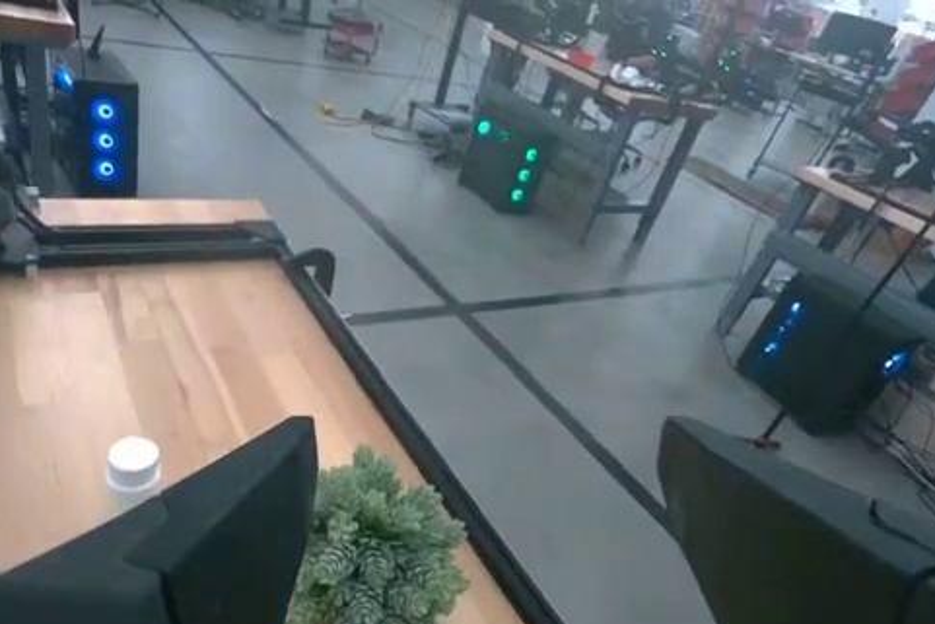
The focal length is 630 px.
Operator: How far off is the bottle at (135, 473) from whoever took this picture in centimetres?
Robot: About 48.2cm from the camera.
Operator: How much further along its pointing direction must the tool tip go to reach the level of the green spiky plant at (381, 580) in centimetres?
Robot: The green spiky plant at (381, 580) is 21.8cm ahead.
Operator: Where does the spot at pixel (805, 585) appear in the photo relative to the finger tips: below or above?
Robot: The spot at pixel (805, 585) appears below the finger tips in the photo.
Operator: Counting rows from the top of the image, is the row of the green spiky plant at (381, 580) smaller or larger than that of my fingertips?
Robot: The row number is larger for the green spiky plant at (381, 580).
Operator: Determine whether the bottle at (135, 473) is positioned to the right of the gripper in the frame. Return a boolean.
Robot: false
